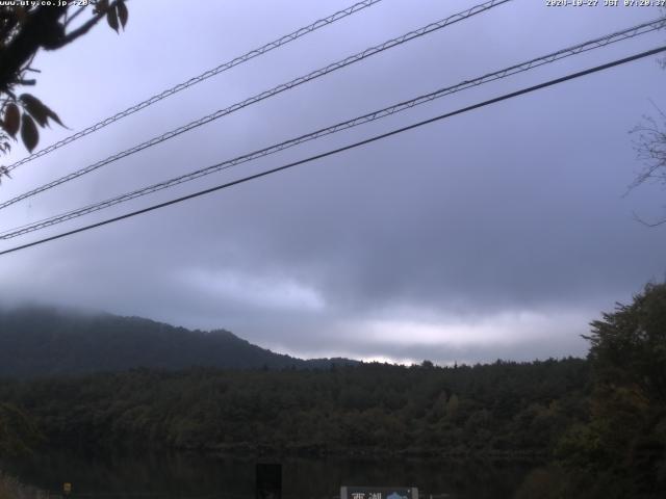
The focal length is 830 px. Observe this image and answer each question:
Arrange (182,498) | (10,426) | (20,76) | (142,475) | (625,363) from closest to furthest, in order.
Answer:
(20,76) < (10,426) < (625,363) < (182,498) < (142,475)

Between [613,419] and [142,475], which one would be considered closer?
[613,419]

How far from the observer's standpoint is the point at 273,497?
12125mm

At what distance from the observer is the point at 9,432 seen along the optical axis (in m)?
25.4

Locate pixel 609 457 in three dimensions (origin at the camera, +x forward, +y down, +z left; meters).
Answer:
(29.72, 7.46, -9.87)

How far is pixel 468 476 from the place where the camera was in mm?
78375

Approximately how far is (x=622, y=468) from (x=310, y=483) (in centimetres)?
4153

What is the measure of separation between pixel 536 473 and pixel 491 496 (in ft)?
46.0

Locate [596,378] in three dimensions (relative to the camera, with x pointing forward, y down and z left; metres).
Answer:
(33.12, 5.16, -10.51)

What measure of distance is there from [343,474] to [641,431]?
2139 inches

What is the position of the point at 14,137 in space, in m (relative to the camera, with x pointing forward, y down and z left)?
(3.37, -0.45, 1.29)

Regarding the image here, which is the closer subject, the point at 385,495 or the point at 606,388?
the point at 385,495

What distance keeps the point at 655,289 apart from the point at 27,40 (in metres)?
27.7

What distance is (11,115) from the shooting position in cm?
332

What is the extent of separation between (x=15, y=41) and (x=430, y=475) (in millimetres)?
79123

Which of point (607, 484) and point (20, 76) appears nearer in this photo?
point (20, 76)

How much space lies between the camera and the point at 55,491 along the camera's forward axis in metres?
52.9

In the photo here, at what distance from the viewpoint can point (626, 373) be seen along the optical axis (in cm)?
3047

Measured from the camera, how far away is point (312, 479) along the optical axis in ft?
236

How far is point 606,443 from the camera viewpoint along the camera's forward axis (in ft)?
97.1

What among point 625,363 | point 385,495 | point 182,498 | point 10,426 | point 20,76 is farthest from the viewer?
point 182,498

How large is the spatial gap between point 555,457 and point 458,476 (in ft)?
147

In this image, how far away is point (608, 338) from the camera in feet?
103
